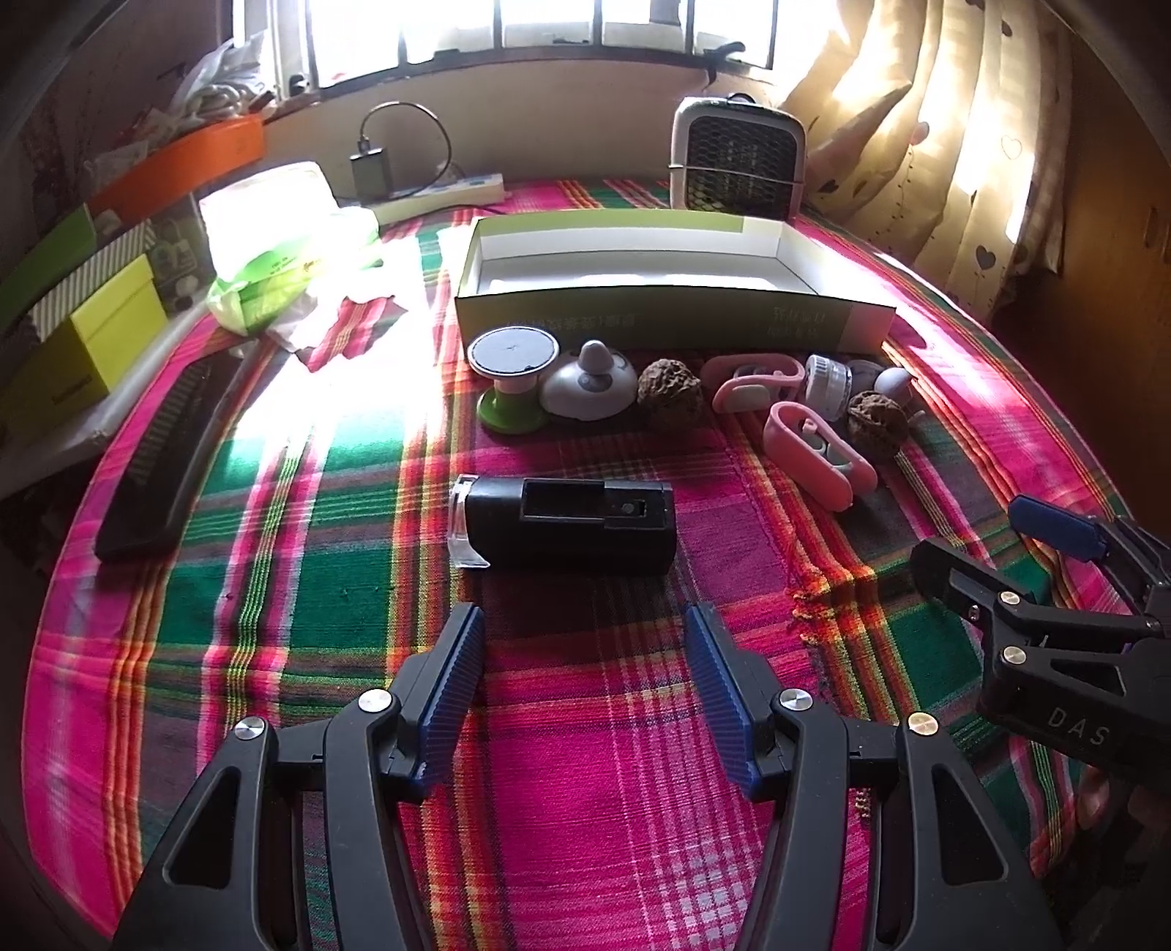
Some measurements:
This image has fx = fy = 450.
(1) Turning the picture a quarter turn counterclockwise, is the green packet seen at (286, 282) then above or below the white cap seen at (828, 377)?
Solution: below
(2) Pushing the white cap seen at (828, 377) in a straight line until it touches the round spool seen at (513, 377): which way does the white cap seen at (828, 377) travel in the camera's view, left or right?
Solution: left
(3) Viewed upside down, would the black block seen at (564, 524) look higher in the photo than the round spool seen at (513, 377)?
Solution: yes
(4) Does dragging the green packet seen at (286, 282) rightward take it away from the middle of the image?
Solution: no
